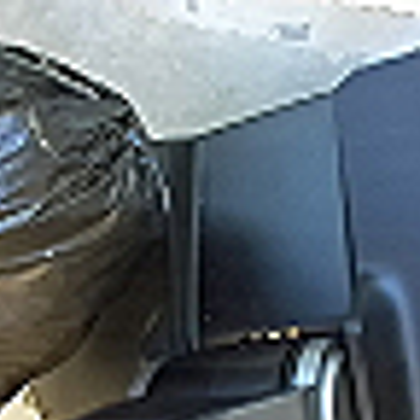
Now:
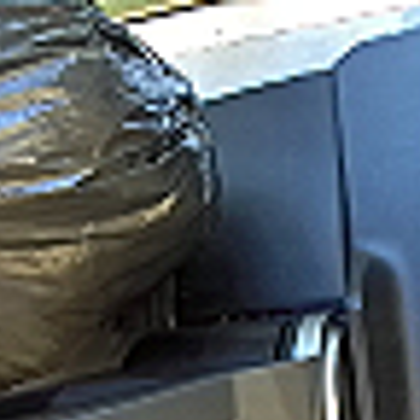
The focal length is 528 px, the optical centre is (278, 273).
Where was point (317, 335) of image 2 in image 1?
[317, 364]
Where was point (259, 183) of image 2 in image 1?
[270, 209]
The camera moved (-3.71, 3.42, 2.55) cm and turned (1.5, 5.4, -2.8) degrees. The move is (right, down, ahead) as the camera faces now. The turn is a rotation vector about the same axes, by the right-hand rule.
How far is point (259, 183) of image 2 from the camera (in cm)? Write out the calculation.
In image 1: (270, 209)
Lens distortion: small
With the camera's turn undone = (270, 209) rotated by (-1.5, -5.4, 2.8) degrees = (223, 221)
Disparity in y = 221 - 183 = 38 px
Pixels from centre = 221 - 273 = -52 px
Depth = (focal length × move down - pixels from centre × move ahead) / disparity = (528 × 3.42 - (-52) × 2.55) / 38 = (1805.76 - (-132.6)) / 38 = 1938.36 / 38 = 51.0 cm
